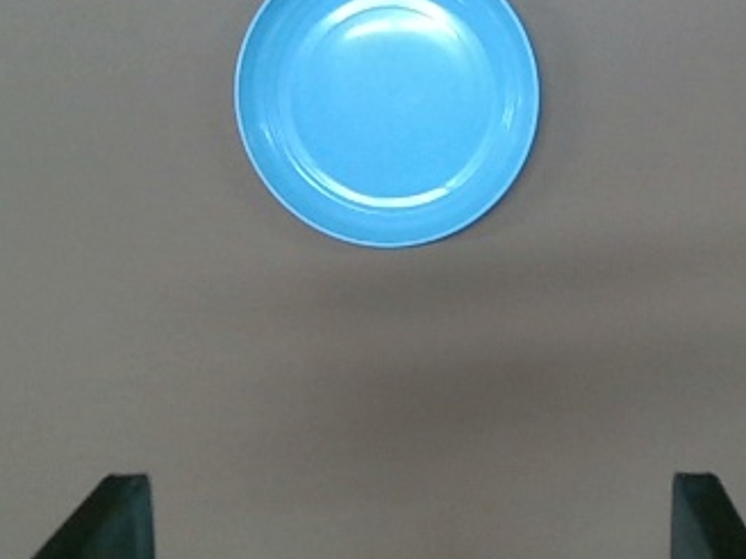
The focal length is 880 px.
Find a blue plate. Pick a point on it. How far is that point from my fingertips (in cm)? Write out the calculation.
Where the fingertips would meet: at (415, 492), depth ≈ 16.4 cm
Blue plate: at (387, 94), depth ≈ 58.6 cm
Ahead = object depth − fingertip depth = 58.6 − 16.4 = 42.2 cm
Right of the fingertips ≈ -4.5 cm
Down from the fingertips ≈ -10.6 cm
Straight-line distance = √(ahead² + right² + down²) = √(42.2² + (-4.5)² + (-10.6)²) = 43.7 cm
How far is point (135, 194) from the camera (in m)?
0.606
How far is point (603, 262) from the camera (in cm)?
59.8
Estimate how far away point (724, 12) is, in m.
0.577
